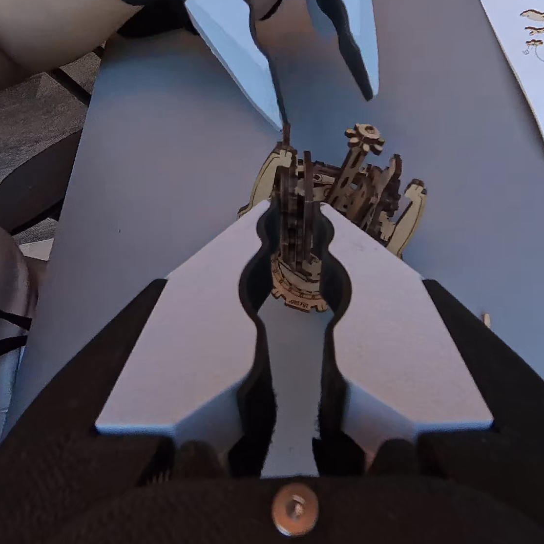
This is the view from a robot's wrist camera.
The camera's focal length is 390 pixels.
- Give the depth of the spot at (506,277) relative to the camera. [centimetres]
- The spot at (506,277) sits about 18 centimetres away.
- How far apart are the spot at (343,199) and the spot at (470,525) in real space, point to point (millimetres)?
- It comes to 134 millimetres.
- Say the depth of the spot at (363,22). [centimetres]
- Approximately 15 centimetres.
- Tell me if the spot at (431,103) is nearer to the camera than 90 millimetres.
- Nope.
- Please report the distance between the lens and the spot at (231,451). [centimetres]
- It's 21 centimetres away.
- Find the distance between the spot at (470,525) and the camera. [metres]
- Its depth is about 0.05 metres.
